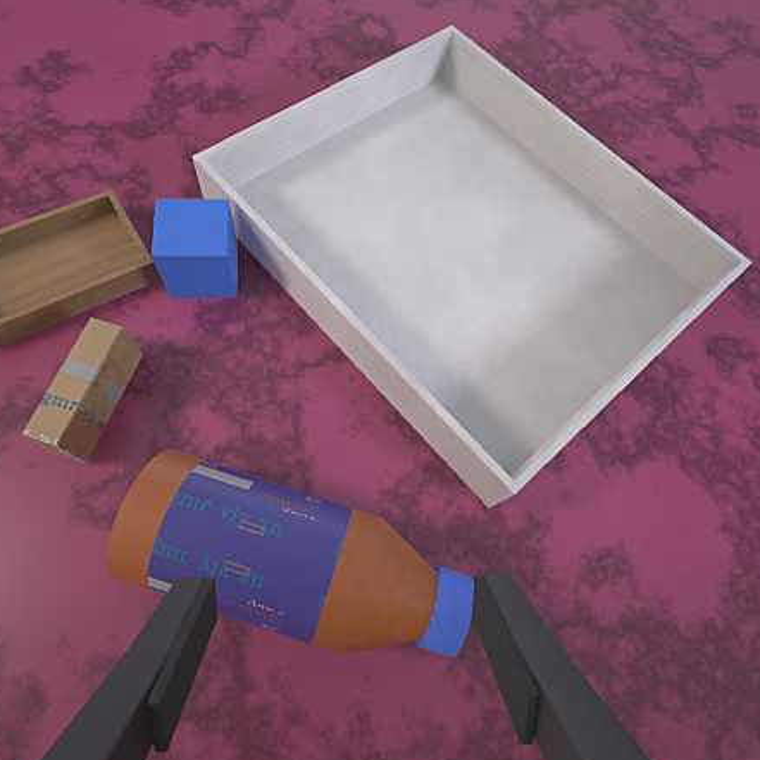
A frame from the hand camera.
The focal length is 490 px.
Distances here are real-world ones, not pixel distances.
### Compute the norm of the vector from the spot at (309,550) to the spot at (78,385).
122 millimeters.

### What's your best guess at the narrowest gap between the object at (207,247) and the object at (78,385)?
34 millimeters.

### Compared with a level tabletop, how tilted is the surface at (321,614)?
35 degrees.

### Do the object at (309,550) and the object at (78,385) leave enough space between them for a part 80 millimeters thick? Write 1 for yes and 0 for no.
0

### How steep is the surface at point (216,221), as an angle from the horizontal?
0 degrees.

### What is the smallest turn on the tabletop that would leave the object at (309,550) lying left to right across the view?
16 degrees.

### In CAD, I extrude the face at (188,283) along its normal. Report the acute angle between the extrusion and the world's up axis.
90 degrees.

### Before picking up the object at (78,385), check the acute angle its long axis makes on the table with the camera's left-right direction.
75 degrees.

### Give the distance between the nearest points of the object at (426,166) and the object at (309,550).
38 millimeters.

